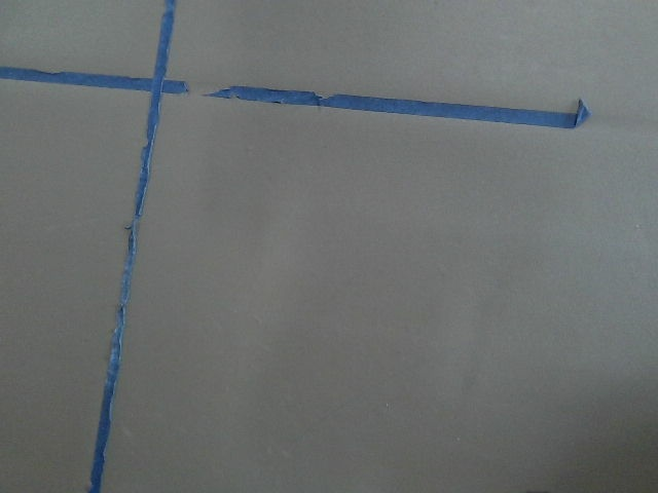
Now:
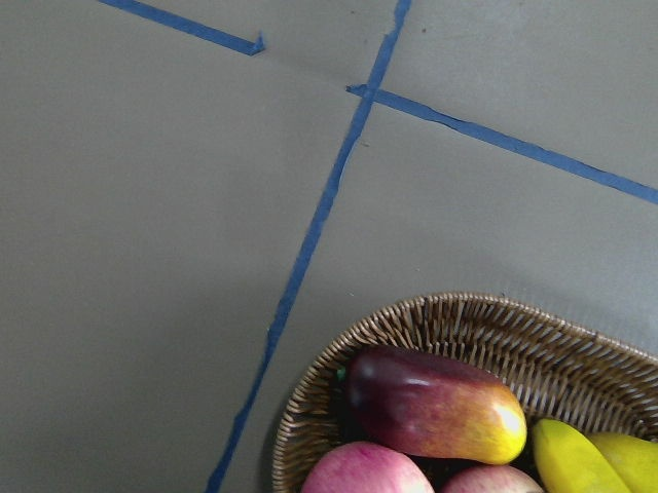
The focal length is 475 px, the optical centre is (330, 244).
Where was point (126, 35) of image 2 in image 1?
[427, 140]
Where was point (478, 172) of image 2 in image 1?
out of view
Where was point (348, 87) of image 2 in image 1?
out of view
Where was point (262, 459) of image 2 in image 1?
out of view
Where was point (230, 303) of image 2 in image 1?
[624, 410]
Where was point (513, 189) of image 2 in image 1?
out of view
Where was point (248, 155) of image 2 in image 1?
[601, 239]
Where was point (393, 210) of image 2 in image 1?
out of view
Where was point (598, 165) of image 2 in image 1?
out of view
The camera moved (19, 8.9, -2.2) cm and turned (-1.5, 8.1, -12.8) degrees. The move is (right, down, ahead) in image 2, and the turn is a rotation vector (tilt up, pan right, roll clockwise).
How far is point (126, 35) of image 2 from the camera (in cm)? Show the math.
Match in image 1: (427, 140)
Lens distortion: small
Without the rotation = (427, 140) rotated by (1.5, -8.1, 12.8) degrees = (381, 146)
Disparity in x = 381 - 126 = 255 px
Pixels from centre = 381 - 330 = 51 px
Depth = (focal length × move right - pixels from centre × move ahead) / disparity = (475 × 19 - 51 × (-2.2)) / 255 = (9025 - (-112.2)) / 255 = 9137.2 / 255 = 35.8 cm
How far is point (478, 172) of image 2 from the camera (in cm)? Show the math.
Match in image 1: out of view, so can't triangulate
Depth ≈ 34.7 cm
